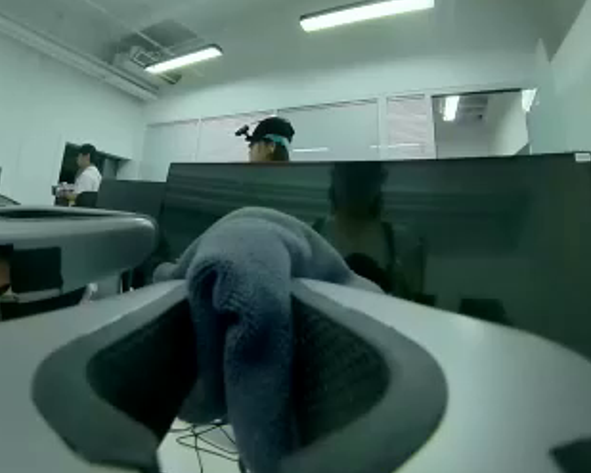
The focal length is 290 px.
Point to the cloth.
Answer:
(249, 315)

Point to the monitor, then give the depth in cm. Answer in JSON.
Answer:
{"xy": [452, 228], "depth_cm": 33.9}

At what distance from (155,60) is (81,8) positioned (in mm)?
1270

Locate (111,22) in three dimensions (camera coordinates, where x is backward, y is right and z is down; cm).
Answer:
(-263.4, -245.2, -275.7)

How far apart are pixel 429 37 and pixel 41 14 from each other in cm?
474.4

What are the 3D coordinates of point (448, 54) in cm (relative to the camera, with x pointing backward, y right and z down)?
(-240.6, 162.2, -166.7)

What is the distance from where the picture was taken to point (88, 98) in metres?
3.111

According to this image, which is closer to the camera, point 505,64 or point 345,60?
point 505,64

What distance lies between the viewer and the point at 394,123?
266.6 cm

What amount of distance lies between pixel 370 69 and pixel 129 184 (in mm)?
2739

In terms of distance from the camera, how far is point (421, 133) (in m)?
2.585

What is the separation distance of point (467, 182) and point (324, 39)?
3.345m

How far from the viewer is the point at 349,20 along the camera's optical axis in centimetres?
204.4

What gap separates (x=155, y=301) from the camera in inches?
3.52

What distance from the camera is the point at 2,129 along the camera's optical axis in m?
2.217

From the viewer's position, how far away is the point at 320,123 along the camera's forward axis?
2.953 metres

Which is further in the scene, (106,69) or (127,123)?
(127,123)

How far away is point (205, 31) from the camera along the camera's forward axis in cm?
323.4

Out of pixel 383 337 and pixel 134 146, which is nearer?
pixel 383 337
